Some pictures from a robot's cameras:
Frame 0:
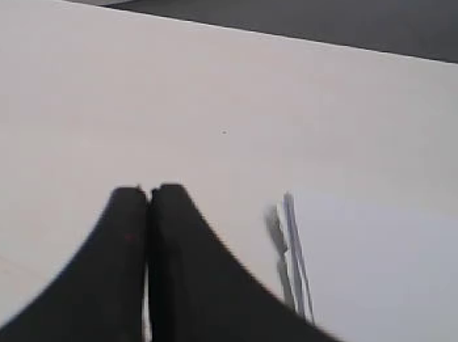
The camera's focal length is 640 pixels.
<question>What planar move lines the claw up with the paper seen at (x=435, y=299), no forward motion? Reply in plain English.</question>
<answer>You point straight at the paper seen at (x=435, y=299) after moving 17.0 cm right and 18.0 cm down.</answer>
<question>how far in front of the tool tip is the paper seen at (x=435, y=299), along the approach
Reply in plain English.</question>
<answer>The fingertips would come level with the paper seen at (x=435, y=299) after a forward move of 21.4 cm.</answer>
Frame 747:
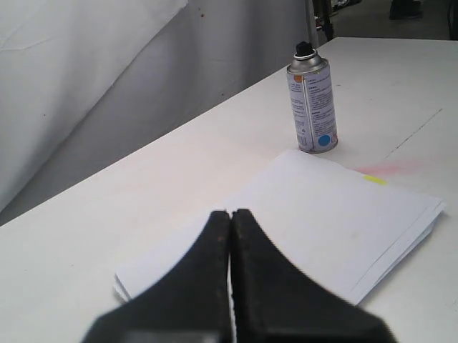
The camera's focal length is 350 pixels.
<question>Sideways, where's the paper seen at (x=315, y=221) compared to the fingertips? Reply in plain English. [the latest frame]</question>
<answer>The side offset from the fingertips to the paper seen at (x=315, y=221) works out to 10.0 cm right.</answer>
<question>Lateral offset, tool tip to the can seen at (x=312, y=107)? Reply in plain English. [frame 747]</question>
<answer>Taken left-right from the claw, the can seen at (x=312, y=107) is located 11.7 cm right.</answer>
